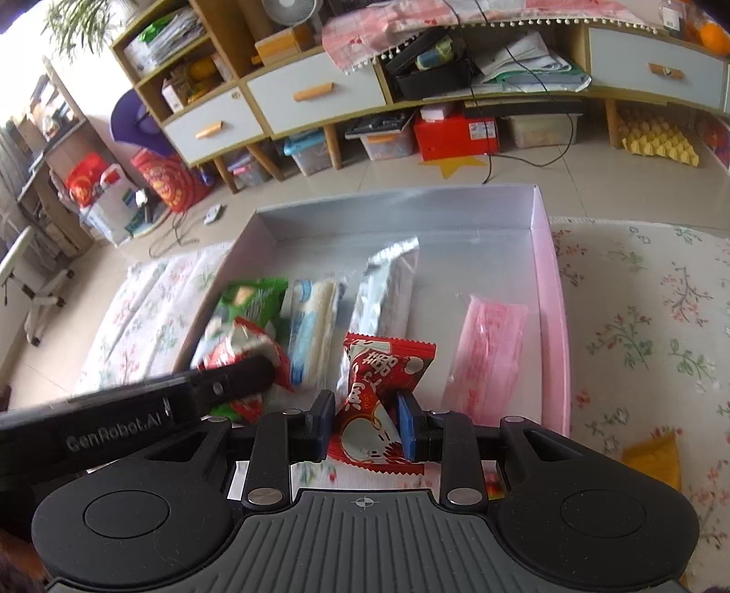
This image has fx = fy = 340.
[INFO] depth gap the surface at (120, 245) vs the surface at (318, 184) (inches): 17.3
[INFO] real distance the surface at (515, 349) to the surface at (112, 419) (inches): 7.2
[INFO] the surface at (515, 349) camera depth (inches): 6.8
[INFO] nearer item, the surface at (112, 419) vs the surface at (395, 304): surface at (112, 419)
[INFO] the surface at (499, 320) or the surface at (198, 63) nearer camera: surface at (499, 320)
